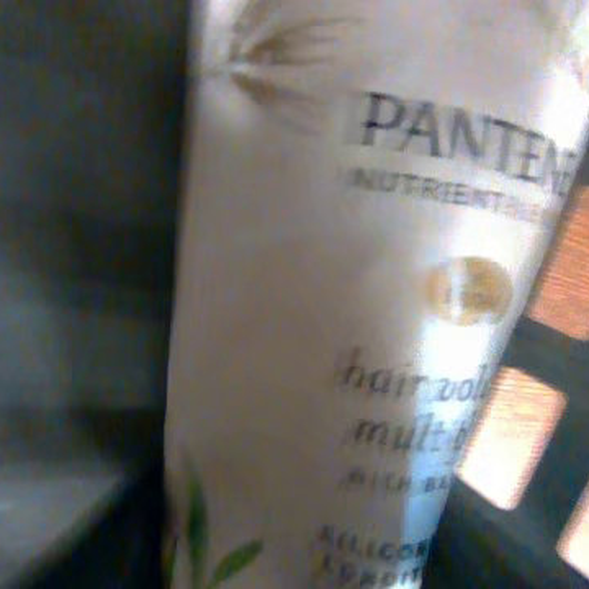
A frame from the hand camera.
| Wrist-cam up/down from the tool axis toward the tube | up |
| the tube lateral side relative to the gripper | right |
